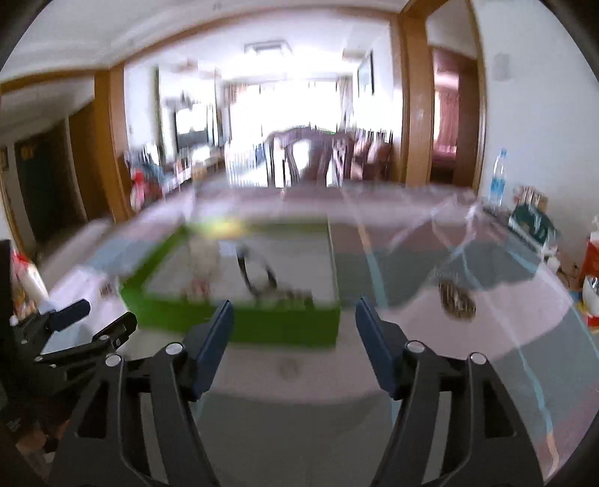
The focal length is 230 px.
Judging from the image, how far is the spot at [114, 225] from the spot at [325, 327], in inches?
145.9 inches.
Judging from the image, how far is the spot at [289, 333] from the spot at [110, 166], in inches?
140.3 inches.
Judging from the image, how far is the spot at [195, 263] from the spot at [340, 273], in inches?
9.6 inches.
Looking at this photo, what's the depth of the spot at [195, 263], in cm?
36.4 centimeters.
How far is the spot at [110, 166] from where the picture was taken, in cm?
234.0 centimeters.
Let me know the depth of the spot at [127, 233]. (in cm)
56.0 centimeters.
